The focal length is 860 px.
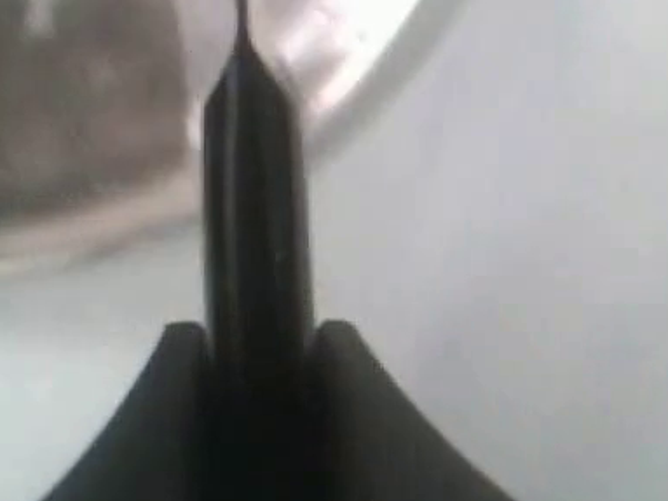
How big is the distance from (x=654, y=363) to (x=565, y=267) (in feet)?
0.117

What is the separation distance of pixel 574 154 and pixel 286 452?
15.5 centimetres

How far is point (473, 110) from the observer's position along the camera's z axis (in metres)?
0.234

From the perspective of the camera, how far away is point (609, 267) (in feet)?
0.795

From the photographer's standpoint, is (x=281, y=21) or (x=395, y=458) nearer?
(x=395, y=458)

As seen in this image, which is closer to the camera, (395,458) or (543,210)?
(395,458)

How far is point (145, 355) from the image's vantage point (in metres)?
0.231

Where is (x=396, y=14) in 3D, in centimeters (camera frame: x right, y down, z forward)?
(1.6, -6.1, 22.4)

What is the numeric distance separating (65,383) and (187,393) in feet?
0.466

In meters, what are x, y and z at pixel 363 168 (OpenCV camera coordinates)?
(0.008, -0.022, 0.232)

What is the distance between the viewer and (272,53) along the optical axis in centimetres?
22.2

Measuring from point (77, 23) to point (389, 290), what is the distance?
0.109 m

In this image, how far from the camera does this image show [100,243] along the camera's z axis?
22.2 cm

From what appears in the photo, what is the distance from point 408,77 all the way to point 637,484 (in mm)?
127

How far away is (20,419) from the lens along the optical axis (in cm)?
23.0

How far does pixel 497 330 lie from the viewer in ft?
0.788

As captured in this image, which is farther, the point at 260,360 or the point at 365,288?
the point at 365,288

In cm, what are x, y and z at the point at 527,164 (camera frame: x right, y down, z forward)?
(5.1, -2.3, 23.7)

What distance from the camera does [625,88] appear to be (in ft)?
0.782

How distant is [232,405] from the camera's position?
11.2 centimetres
